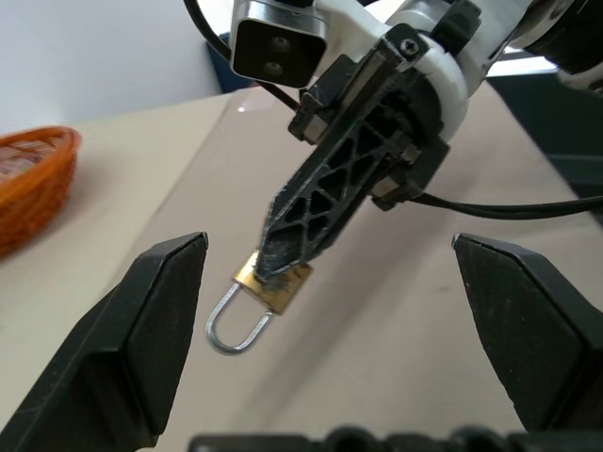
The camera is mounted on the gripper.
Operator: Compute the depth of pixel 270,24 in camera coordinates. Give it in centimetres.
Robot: about 14.6 cm
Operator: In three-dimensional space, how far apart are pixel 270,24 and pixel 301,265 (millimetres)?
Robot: about 96 mm
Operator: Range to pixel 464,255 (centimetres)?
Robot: about 10.0 cm
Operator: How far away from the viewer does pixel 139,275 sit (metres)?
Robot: about 0.072 m
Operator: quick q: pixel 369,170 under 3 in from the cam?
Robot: no
